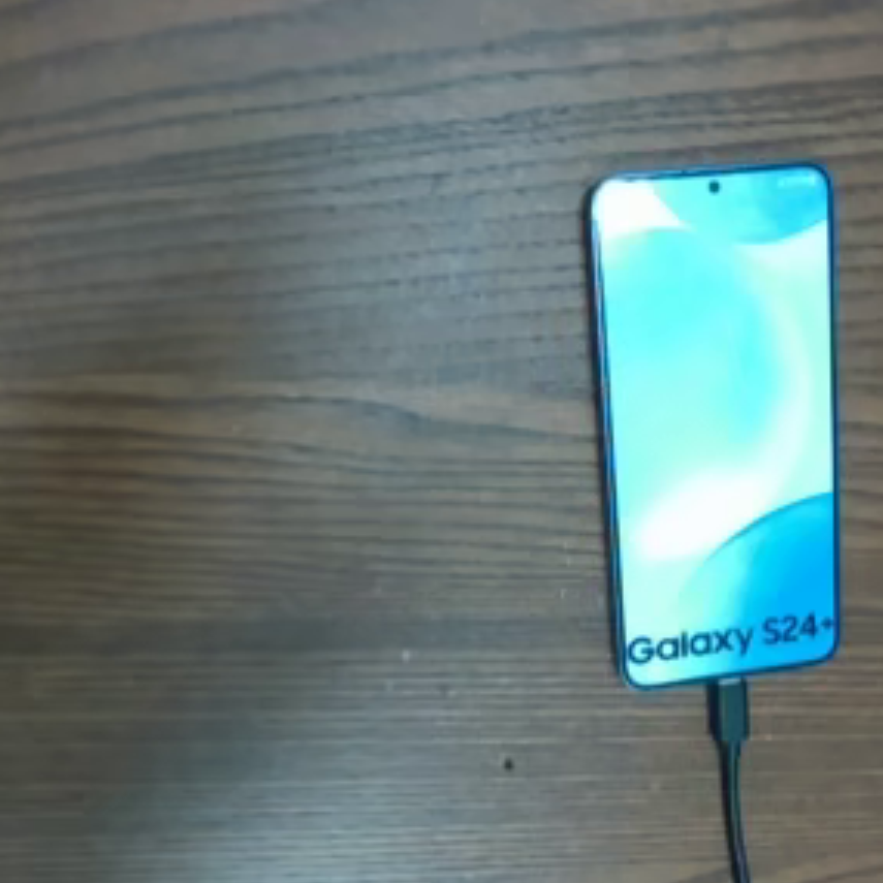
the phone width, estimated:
7.4 centimetres
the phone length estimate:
15.6 centimetres
